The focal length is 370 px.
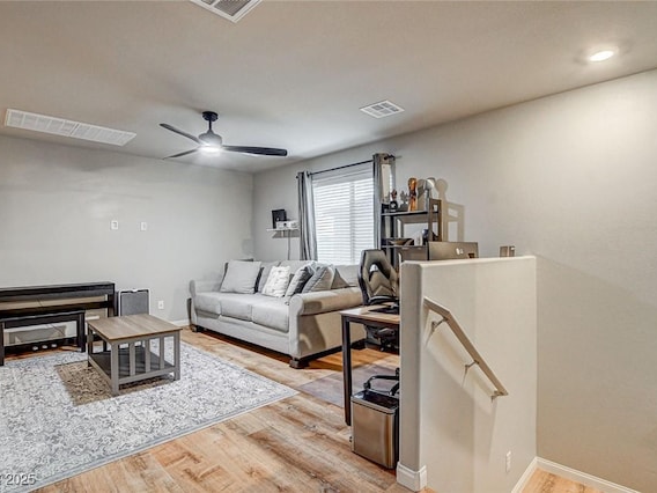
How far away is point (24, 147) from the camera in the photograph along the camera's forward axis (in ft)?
14.9

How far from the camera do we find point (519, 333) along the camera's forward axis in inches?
109

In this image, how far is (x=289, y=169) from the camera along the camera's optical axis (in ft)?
19.3

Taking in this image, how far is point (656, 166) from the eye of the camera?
8.20 feet

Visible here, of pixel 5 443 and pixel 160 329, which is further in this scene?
pixel 160 329

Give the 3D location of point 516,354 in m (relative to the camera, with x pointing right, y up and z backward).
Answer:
(1.42, -0.82, -2.72)

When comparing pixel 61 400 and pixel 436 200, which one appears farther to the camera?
pixel 436 200

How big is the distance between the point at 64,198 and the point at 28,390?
2563 millimetres

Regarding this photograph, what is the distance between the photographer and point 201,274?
6.10m

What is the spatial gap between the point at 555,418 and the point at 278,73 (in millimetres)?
3487

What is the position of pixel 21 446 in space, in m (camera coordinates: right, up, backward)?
(-1.93, -1.25, -2.36)

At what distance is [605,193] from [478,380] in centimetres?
176

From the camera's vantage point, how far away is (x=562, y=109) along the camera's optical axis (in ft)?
9.64

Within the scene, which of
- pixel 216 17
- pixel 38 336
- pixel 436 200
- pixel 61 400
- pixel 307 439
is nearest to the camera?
pixel 216 17

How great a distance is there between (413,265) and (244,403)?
1997mm

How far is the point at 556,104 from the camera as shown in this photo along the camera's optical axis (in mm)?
2973

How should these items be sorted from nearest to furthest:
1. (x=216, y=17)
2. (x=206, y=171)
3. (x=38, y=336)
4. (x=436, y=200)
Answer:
(x=216, y=17)
(x=436, y=200)
(x=38, y=336)
(x=206, y=171)

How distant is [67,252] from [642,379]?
611cm

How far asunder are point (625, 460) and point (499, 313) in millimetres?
1489

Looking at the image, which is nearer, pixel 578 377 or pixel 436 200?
pixel 578 377

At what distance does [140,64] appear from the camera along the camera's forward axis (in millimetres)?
2583

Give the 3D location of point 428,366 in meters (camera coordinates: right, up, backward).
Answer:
(0.52, -0.62, -1.88)

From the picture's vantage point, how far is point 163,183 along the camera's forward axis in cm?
565
